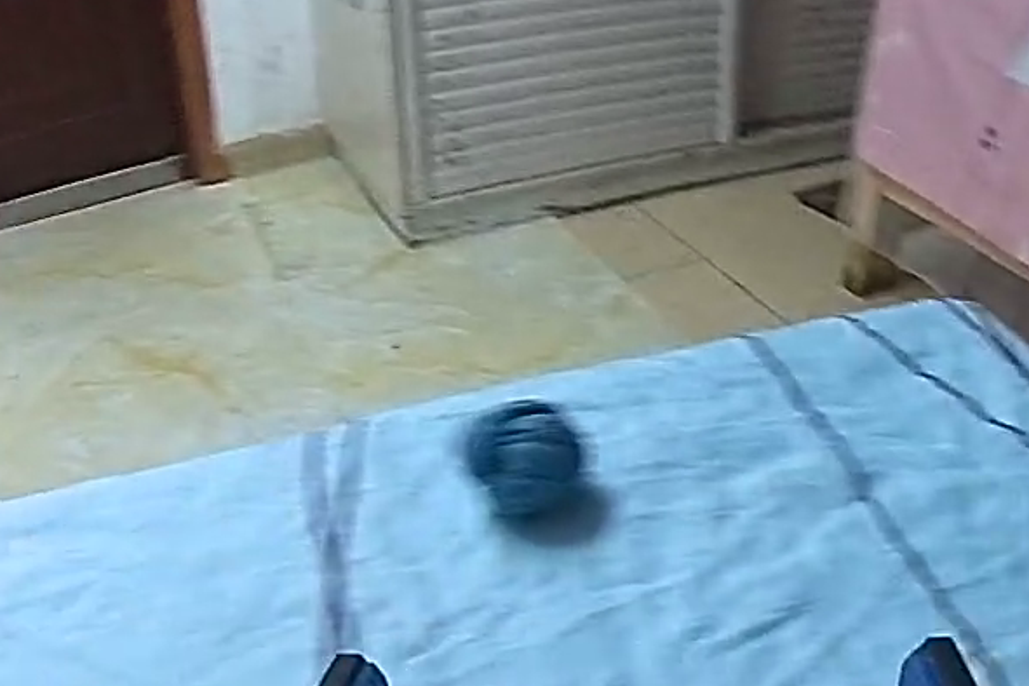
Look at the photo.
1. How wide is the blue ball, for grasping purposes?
~0.032 meters
